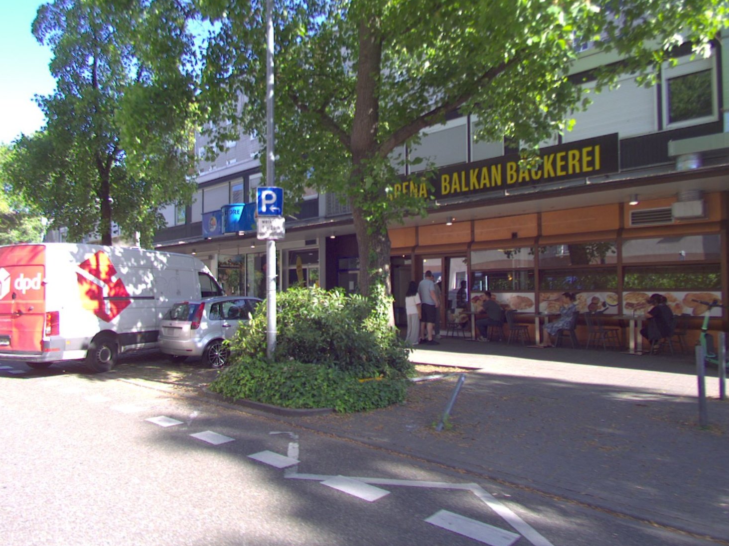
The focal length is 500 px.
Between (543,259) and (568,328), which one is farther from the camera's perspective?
(543,259)

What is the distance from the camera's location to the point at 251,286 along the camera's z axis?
21808mm

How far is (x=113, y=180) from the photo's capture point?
53.5 feet

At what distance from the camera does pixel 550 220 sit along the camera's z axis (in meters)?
13.5

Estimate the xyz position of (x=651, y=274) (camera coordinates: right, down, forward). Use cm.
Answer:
(758, 5, 1402)

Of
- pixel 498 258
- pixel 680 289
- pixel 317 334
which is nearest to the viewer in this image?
pixel 317 334

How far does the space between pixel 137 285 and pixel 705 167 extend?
11389 mm

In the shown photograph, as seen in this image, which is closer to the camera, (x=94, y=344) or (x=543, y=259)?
(x=94, y=344)

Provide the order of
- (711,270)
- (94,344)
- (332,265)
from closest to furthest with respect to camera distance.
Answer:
(94,344)
(711,270)
(332,265)

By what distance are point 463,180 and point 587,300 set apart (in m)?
4.11

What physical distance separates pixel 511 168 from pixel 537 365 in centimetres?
447

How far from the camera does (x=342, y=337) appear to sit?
7257mm

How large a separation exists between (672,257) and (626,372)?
19.6 feet

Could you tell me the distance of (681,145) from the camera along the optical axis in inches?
440

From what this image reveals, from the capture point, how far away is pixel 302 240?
18818mm

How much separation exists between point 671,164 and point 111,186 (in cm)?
1543

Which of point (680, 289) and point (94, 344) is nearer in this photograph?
point (94, 344)

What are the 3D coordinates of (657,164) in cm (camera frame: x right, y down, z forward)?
(664, -239, 1202)

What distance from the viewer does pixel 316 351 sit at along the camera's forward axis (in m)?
7.45

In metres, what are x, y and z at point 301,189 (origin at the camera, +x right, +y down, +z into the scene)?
(-1.23, -1.57, 9.60)

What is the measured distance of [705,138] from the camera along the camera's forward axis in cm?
1093

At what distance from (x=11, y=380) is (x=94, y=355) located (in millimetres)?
1482

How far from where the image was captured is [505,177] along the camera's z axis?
12.1m
